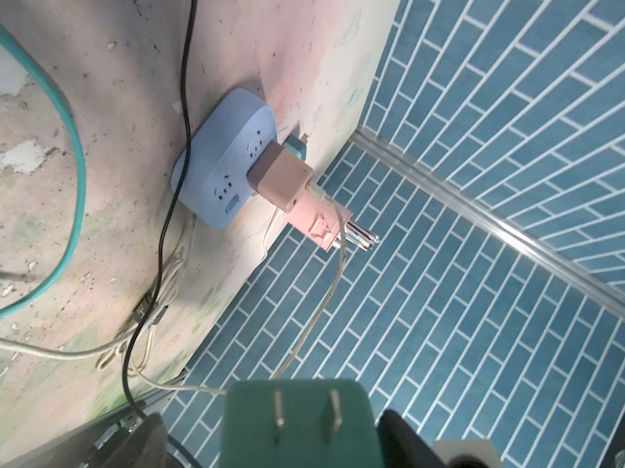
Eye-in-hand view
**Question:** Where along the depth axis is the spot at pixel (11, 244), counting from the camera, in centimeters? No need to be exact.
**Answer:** 13 cm.

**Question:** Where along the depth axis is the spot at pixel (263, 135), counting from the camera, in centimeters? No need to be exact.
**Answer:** 25 cm.

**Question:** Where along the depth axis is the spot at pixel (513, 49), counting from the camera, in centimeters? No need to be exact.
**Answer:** 49 cm.

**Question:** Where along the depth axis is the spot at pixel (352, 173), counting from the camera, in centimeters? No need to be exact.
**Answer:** 81 cm.

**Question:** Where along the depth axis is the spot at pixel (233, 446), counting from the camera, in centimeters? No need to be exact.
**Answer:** 7 cm.

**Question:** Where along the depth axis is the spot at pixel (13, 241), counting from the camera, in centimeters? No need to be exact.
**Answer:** 13 cm.

